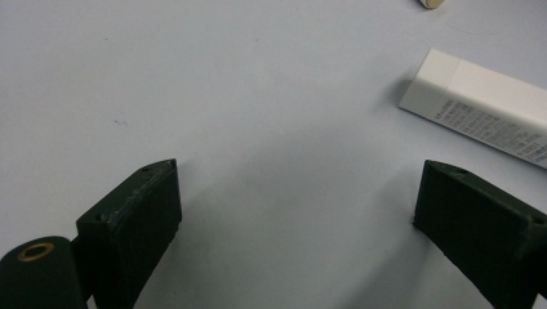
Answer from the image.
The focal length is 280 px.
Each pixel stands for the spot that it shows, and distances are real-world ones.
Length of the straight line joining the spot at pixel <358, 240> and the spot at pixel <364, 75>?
Approx. 8 centimetres.

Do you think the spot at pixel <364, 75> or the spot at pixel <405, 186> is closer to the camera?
The spot at pixel <405, 186>.

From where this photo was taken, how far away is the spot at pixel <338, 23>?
Approx. 15 centimetres.

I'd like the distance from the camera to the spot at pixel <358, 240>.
Approx. 10 centimetres.

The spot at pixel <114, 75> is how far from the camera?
Approx. 13 centimetres.

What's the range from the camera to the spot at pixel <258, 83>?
Approx. 13 centimetres.

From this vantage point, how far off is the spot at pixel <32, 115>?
Approx. 12 centimetres.

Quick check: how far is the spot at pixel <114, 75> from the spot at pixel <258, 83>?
Approx. 7 centimetres.

